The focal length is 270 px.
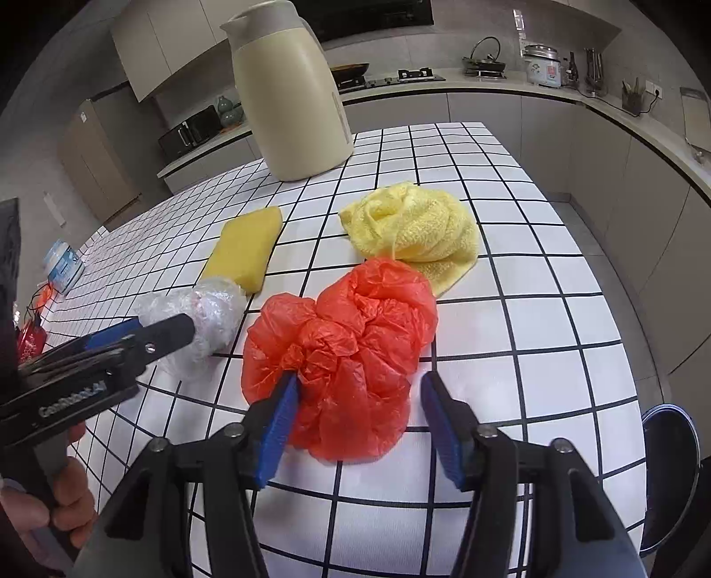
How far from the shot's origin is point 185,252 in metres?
0.30

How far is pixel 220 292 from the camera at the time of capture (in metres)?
0.17

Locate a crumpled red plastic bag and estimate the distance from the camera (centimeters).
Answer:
(351, 347), 10.9 centimeters

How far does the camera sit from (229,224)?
0.824 feet

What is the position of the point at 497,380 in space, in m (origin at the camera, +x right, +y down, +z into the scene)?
(0.072, 0.038, 0.123)

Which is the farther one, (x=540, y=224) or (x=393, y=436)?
(x=540, y=224)

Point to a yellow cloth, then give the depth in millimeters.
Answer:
[413,227], 140 millimeters

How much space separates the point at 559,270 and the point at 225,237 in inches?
11.25

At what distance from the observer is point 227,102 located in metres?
1.47

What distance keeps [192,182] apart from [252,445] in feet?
7.18

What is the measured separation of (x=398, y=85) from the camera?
1.08 meters

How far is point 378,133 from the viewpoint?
38.9 cm

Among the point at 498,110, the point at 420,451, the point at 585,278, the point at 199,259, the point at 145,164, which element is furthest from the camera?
the point at 145,164

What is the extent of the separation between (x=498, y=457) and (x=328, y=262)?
17.8 cm

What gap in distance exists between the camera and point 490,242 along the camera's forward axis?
0.18 m

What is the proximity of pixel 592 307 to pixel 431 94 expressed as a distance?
1.47 m

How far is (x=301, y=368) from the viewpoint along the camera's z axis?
11.3cm

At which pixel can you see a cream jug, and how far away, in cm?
(289,94), 23.7 cm

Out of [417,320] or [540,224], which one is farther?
[540,224]

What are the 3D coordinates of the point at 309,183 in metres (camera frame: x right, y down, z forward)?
(-0.061, -0.155, 0.316)
